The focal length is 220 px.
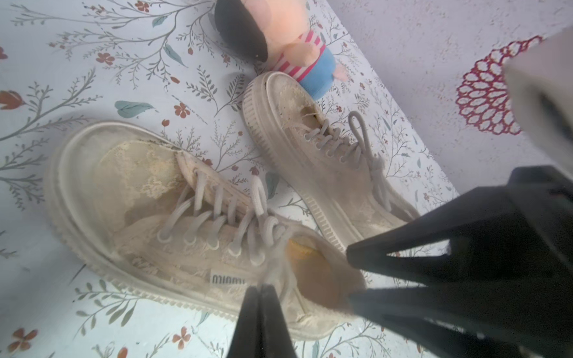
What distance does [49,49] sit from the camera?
161 millimetres

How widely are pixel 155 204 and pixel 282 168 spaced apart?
0.140 metres

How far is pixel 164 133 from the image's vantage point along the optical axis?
19.3 cm

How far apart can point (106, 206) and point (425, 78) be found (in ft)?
2.095

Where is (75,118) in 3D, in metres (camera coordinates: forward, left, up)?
(0.157, 0.169, 0.046)

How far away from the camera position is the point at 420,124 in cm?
58.3

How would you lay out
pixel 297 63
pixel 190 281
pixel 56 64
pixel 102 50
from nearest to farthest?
pixel 190 281 < pixel 56 64 < pixel 102 50 < pixel 297 63

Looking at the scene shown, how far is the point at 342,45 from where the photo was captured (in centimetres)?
45.1

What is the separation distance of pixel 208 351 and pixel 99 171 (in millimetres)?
143

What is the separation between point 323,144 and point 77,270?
222 mm

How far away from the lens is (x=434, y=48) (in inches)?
19.75

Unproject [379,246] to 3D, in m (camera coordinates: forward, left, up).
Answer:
(0.134, -0.053, -0.037)

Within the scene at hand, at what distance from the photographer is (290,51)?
244 mm

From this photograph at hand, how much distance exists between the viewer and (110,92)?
0.178m

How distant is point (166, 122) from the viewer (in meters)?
0.197

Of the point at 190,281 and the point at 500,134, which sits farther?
the point at 500,134

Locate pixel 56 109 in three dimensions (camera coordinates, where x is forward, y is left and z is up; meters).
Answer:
(0.151, 0.179, 0.051)

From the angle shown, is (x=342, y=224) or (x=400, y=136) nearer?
(x=342, y=224)

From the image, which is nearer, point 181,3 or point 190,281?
point 190,281

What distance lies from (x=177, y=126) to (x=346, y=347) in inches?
10.56

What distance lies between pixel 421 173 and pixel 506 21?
11.45 inches

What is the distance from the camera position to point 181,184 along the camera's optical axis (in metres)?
0.148

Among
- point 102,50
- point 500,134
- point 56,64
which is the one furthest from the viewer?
point 500,134
